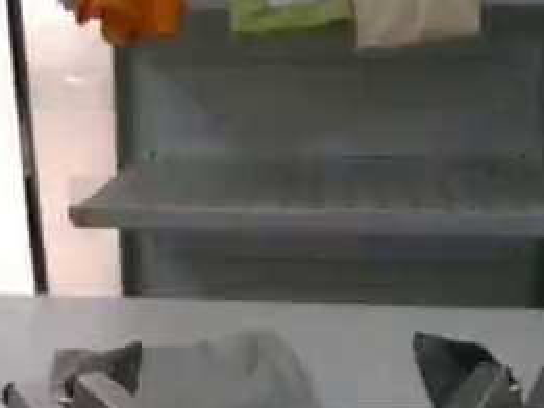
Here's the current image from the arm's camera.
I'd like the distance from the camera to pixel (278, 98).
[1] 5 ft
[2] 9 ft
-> 1
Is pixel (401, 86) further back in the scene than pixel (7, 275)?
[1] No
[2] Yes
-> 1
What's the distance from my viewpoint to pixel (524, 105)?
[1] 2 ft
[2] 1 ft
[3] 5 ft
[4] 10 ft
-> 3
